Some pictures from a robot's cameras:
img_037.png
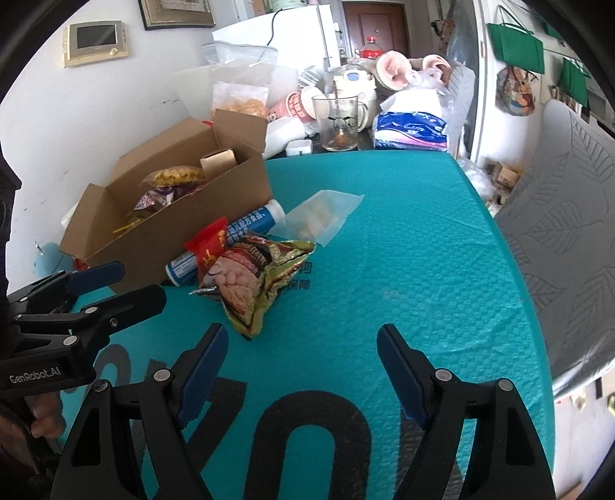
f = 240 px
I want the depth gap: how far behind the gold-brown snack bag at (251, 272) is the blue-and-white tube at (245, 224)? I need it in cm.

The extra depth of the blue-and-white tube at (245, 224) over the gold-brown snack bag at (251, 272) is 6.6 cm.

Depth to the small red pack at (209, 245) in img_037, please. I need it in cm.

The camera's distance to the small red pack at (209, 245) in img_037 comes out to 20.8 cm.

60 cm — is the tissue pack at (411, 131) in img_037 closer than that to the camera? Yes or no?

Yes

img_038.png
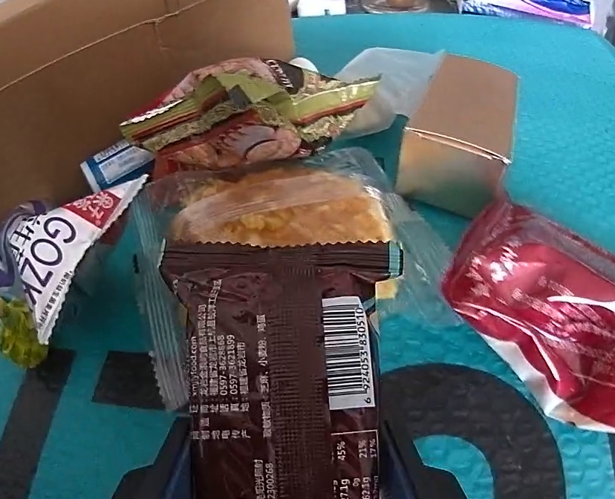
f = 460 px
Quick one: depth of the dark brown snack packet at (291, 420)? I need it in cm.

Relative to the camera, the dark brown snack packet at (291, 420) sits at a depth of 9.6 cm.

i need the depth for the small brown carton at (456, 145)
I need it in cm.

The distance from the camera to the small brown carton at (456, 145) is 17.4 cm.

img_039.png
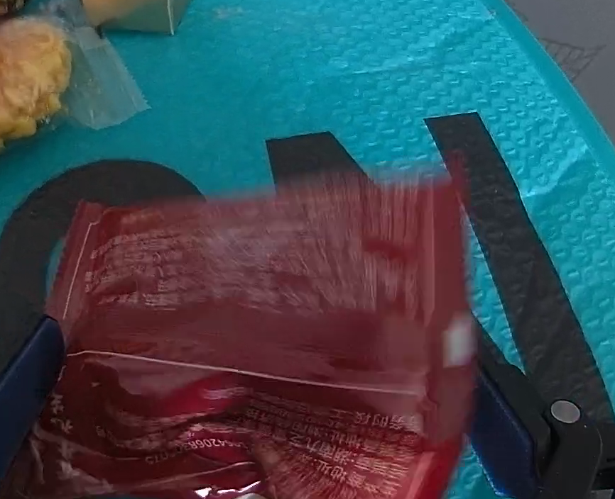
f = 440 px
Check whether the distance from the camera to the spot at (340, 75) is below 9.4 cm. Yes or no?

No

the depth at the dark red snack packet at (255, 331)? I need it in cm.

Relative to the camera, the dark red snack packet at (255, 331) sits at a depth of 10.4 cm.

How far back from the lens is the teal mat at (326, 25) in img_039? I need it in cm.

The distance from the camera to the teal mat at (326, 25) in img_039 is 18.4 cm.

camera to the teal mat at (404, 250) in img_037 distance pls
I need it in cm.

The teal mat at (404, 250) in img_037 has a depth from the camera of 22.2 cm.

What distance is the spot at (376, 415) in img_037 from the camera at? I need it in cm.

The distance between the lens and the spot at (376, 415) in img_037 is 13.3 cm.

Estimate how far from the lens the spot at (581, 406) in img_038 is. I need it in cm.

The camera is separated from the spot at (581, 406) in img_038 by 11.8 cm.

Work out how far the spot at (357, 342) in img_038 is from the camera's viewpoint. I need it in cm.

The camera sees the spot at (357, 342) in img_038 at a depth of 10.5 cm.

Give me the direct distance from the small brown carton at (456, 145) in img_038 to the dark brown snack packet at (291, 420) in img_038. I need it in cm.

A straight line from the small brown carton at (456, 145) in img_038 to the dark brown snack packet at (291, 420) in img_038 would be 12.8 cm long.

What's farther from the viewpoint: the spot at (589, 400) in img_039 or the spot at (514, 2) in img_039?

Of the two, the spot at (589, 400) in img_039 and the spot at (514, 2) in img_039, the farther is the spot at (514, 2) in img_039.

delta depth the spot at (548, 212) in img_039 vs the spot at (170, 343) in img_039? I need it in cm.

The distance from the camera to the spot at (548, 212) in img_039 minus the distance to the spot at (170, 343) in img_039 comes out to 3.9 cm.

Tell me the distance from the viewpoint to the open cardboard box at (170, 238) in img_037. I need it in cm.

Seen from the camera, the open cardboard box at (170, 238) in img_037 lies at a depth of 22.3 cm.

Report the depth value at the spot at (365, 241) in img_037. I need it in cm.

The depth of the spot at (365, 241) in img_037 is 23.9 cm.

